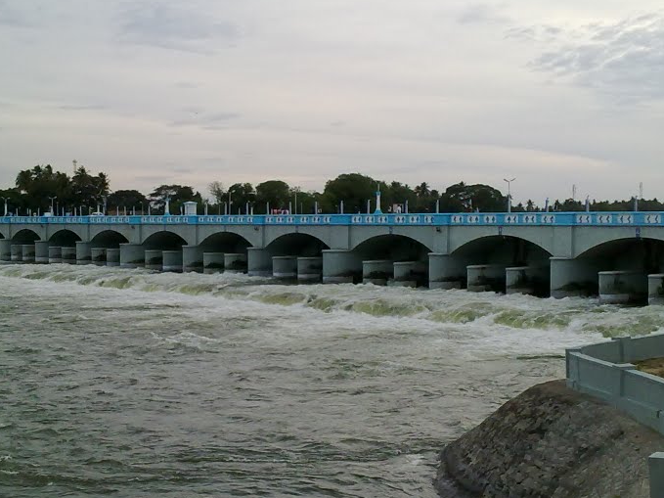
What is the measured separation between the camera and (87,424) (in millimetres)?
19082

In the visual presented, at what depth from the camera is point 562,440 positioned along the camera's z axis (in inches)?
549

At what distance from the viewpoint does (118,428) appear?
18792mm

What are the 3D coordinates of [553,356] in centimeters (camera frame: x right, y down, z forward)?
(713, 348, 2737)

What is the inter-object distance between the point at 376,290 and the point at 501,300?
8.83 metres

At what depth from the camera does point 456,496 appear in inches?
561

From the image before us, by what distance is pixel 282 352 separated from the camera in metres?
29.3

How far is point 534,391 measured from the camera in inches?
637

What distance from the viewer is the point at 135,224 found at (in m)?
75.9

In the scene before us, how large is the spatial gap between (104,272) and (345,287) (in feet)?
84.6

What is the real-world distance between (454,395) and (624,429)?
8.85 meters

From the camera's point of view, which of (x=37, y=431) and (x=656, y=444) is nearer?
(x=656, y=444)

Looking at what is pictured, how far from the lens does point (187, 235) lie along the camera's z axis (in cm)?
6941

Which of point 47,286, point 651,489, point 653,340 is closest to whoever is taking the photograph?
point 651,489

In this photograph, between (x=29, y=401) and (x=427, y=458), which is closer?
(x=427, y=458)

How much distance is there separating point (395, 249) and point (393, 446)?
1693 inches

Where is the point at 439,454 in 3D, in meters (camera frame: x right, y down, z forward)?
(2.12, 4.07, 16.61)

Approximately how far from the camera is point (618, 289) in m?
40.3

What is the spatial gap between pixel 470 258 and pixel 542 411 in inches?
1421

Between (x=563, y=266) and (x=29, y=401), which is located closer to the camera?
(x=29, y=401)

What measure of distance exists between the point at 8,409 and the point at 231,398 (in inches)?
223

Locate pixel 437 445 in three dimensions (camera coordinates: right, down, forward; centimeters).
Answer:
(216, 405, 1724)

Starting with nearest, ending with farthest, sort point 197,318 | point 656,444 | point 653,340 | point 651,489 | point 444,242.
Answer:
point 651,489
point 656,444
point 653,340
point 197,318
point 444,242
